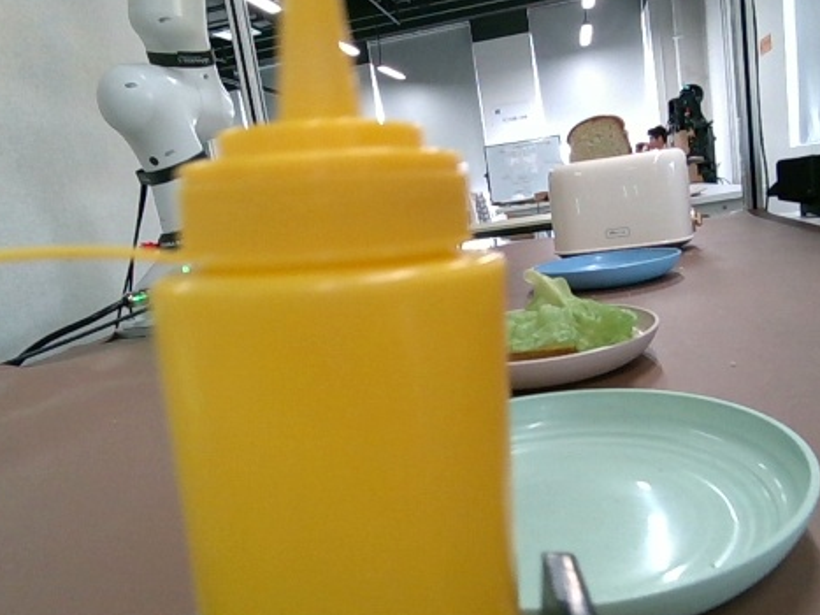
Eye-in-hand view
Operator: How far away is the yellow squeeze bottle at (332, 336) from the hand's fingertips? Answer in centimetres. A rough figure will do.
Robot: about 11 centimetres
